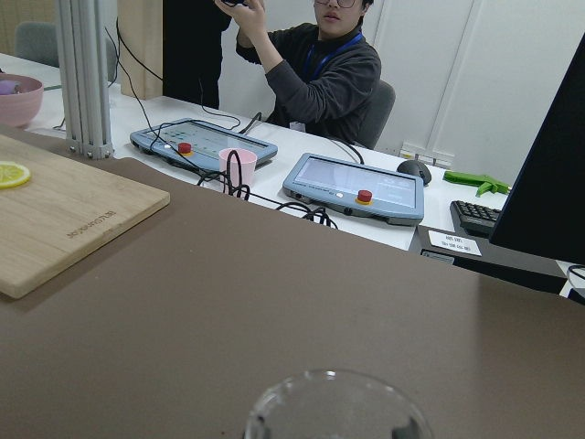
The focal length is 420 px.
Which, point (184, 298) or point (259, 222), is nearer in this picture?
point (184, 298)

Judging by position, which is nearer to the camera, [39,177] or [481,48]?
[39,177]

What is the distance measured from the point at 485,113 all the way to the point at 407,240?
1.725m

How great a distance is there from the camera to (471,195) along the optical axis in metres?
1.051

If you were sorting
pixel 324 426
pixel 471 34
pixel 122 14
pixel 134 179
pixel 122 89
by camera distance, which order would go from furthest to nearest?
pixel 471 34, pixel 122 89, pixel 122 14, pixel 134 179, pixel 324 426

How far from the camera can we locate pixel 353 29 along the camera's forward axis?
1390mm

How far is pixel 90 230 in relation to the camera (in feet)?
1.577

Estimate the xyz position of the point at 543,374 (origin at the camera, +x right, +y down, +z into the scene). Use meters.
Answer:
(0.247, 0.154, 0.416)

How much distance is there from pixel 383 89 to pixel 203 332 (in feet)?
4.374

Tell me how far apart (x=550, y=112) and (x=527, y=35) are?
6.245 ft

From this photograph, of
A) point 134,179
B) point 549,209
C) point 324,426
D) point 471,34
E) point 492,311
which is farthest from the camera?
point 471,34

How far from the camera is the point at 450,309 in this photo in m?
0.482

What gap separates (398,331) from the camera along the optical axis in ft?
1.441

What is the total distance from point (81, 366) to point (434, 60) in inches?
88.81

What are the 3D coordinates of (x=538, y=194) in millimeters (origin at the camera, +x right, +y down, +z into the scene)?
(305, -30, 525)

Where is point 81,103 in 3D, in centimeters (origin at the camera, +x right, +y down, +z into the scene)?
(-31.6, -17.1, 63.1)

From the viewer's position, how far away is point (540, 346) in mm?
451

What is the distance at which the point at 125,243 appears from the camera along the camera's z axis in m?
0.497

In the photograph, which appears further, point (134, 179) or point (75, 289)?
point (134, 179)

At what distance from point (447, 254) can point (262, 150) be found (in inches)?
20.48

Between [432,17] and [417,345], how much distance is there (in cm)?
210.6

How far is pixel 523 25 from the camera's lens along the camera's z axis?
2.001 m

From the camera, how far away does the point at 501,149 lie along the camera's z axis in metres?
2.275
